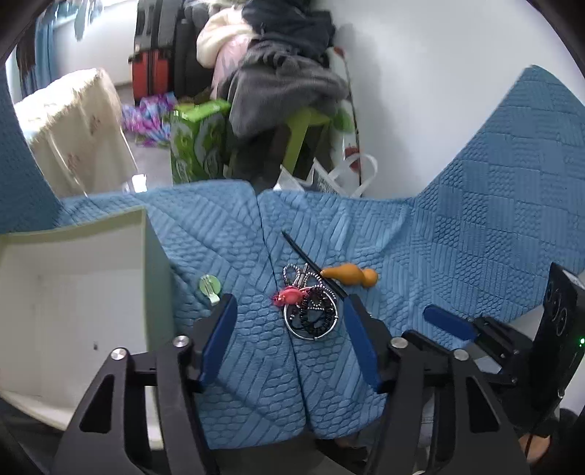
Operator: Report the depth value at the jewelry at pixel (308, 310). Measure in inches.
Robot: 10.2in.
Operator: Need depth of the green clip at pixel (210, 287) from the camera. Measure in inches.
Robot: 9.2in.
Operator: The jewelry at pixel (308, 310) — real length? Measure in inches.
Robot: 3.9in.
